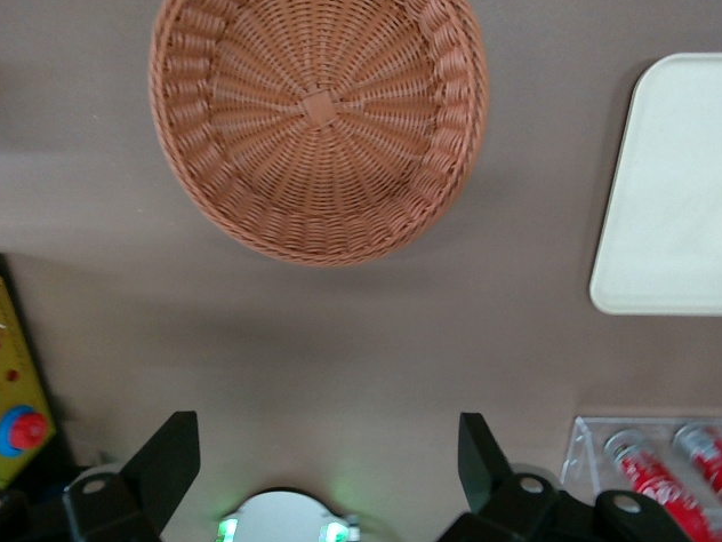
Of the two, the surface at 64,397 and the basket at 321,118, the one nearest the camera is the basket at 321,118.
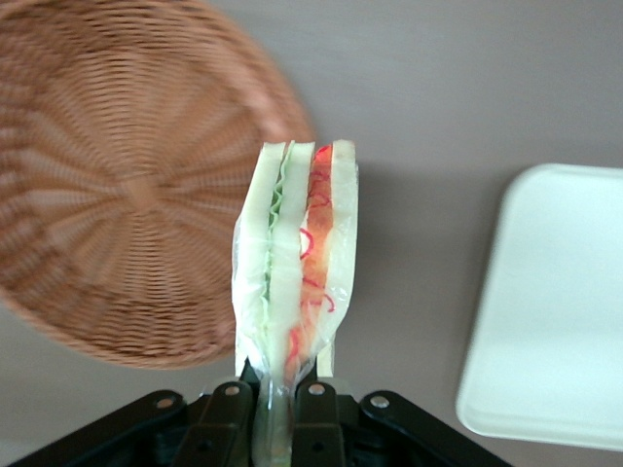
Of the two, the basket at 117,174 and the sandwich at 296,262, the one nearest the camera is the sandwich.
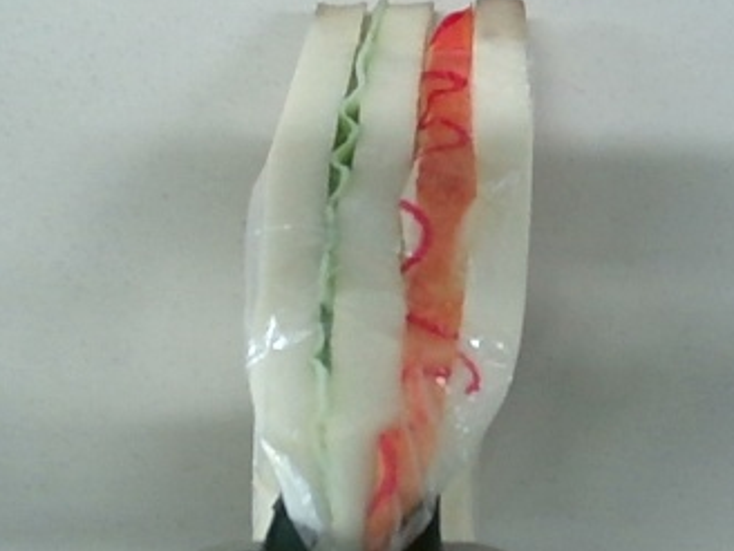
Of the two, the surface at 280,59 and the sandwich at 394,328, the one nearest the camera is the sandwich at 394,328.
